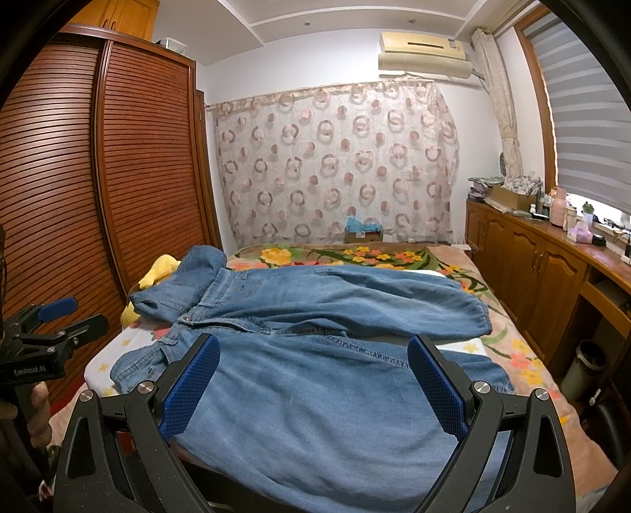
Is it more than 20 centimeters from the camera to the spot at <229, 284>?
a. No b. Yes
b
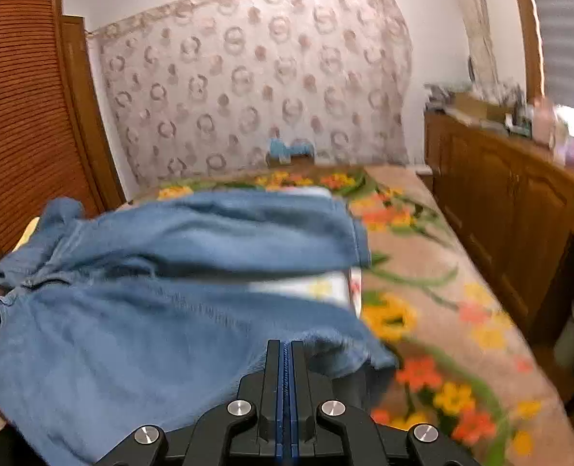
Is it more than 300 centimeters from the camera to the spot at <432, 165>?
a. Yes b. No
b
